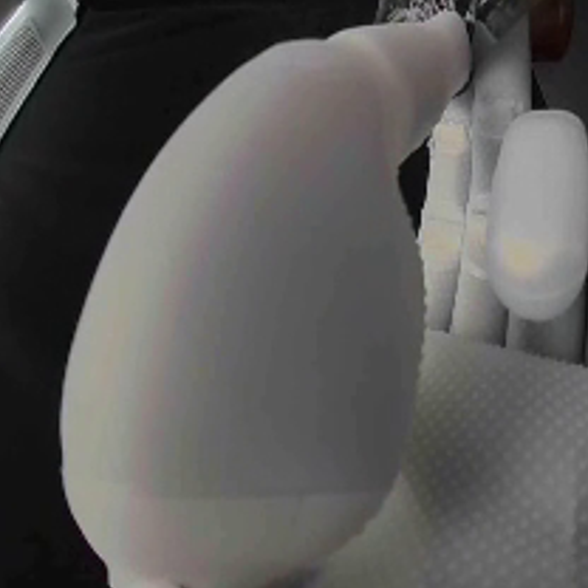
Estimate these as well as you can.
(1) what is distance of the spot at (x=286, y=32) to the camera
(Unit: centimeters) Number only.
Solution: 96.3
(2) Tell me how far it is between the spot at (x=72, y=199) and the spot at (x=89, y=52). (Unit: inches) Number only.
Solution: 24.2
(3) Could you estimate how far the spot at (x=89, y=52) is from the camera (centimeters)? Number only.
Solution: 125.0
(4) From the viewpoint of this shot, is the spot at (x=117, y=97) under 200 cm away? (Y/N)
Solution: Y
